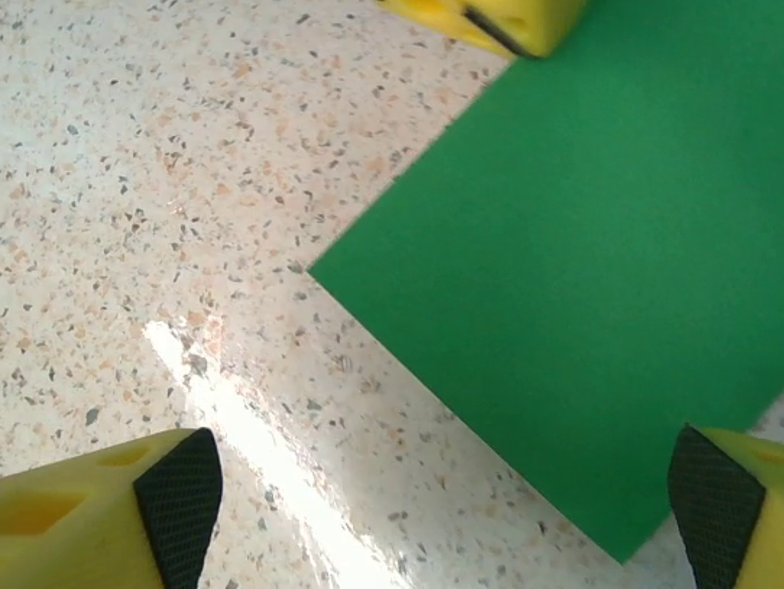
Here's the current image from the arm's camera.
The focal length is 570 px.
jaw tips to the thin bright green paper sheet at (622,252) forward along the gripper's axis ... 6 centimeters
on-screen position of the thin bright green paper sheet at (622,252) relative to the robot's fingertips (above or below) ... above
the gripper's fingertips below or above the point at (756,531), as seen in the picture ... above
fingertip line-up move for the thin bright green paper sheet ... 5 centimeters to the right, then 1 centimeter up
